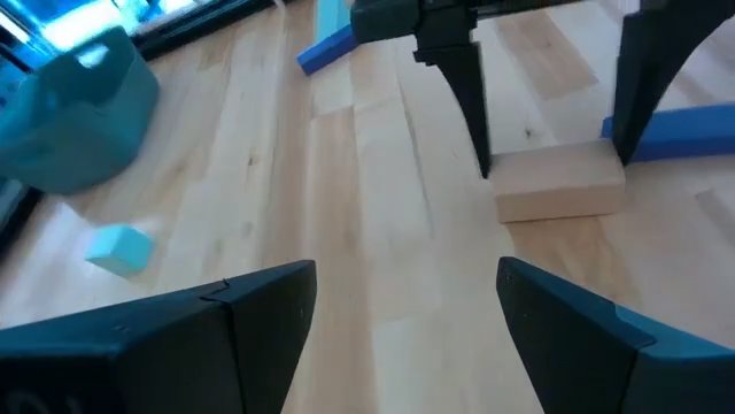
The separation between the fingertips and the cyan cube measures 27.7 centimeters.
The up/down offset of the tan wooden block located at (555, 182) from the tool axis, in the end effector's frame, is 0.3 centimeters up.
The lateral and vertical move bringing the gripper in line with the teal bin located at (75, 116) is 29.2 centimeters left and 2.0 centimeters up.
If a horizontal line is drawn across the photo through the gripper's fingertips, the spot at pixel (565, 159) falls above it.
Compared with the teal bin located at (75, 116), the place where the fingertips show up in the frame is lower.
